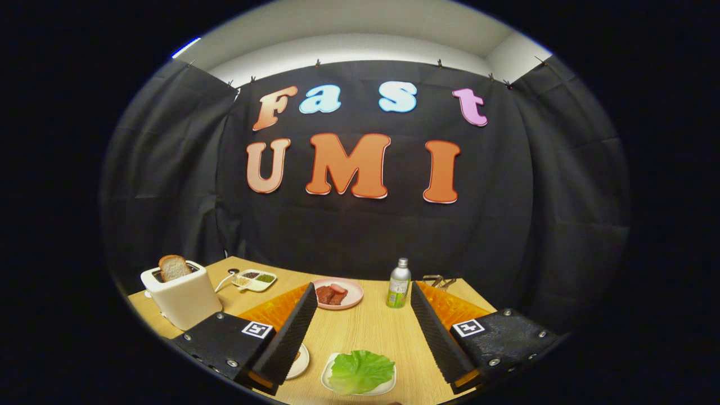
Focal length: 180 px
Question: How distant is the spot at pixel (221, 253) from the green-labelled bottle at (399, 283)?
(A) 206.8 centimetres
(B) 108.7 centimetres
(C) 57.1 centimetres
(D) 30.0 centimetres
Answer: B

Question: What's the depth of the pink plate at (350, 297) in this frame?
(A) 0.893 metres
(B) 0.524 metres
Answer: B

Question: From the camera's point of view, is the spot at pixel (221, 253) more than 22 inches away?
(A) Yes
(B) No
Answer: A

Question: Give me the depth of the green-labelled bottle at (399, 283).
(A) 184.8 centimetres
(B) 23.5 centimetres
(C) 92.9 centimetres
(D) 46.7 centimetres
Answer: D

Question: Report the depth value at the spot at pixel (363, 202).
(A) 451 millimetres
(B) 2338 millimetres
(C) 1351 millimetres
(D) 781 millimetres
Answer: D

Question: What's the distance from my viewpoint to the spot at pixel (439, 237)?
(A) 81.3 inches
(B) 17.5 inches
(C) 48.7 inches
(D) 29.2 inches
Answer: D

